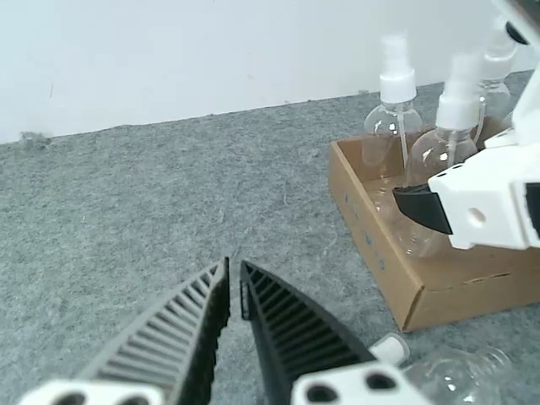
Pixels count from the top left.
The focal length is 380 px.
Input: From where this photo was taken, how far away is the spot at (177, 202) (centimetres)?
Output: 32.2
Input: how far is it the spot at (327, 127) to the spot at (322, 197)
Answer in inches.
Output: 4.1
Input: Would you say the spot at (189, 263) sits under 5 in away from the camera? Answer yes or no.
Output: No
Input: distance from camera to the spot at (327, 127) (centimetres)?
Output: 38.6
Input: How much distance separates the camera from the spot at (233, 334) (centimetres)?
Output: 23.6
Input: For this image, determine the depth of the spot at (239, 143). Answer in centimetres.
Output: 37.5
